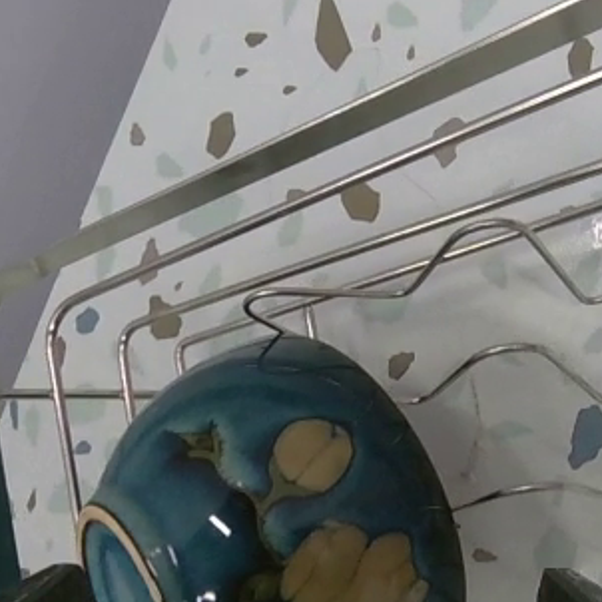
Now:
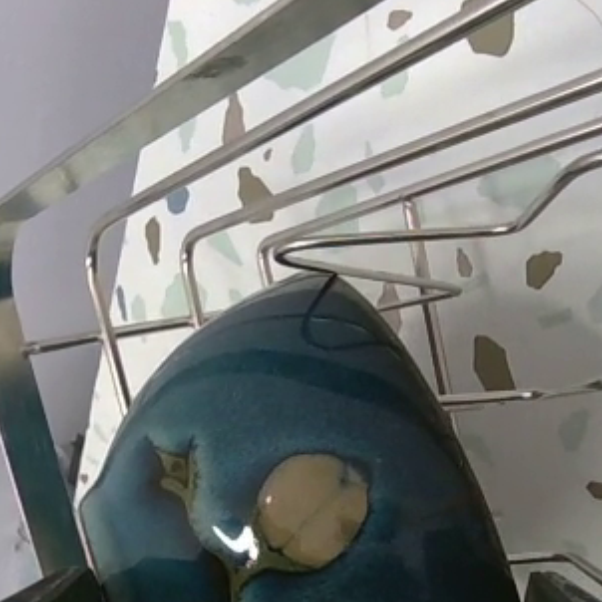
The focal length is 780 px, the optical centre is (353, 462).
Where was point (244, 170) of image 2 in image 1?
[155, 298]
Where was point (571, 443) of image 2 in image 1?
hidden
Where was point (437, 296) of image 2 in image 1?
hidden
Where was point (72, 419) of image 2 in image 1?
out of view
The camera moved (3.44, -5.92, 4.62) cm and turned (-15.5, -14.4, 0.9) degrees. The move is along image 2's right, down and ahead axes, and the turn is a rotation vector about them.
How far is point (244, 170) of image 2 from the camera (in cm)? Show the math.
In image 1: (155, 298)
Lens distortion: small
With the camera's turn undone = (155, 298) rotated by (15.5, 14.4, -0.9) degrees = (343, 69)
Parallax in y = 69 - 170 = -101 px
Pixels from centre = 69 - 462 = -393 px
Depth = (focal length × move down - pixels from centre × move ahead) / parallax = (780 × (-5.92) - (-393) × 4.62) / (-101) = (-4617.6 - (-1815.66)) / (-101) = -2801.94 / (-101) = 27.7 cm
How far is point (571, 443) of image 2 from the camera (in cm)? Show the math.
In image 1: hidden, so can't triangulate
Depth by eye ≈ 21.7 cm
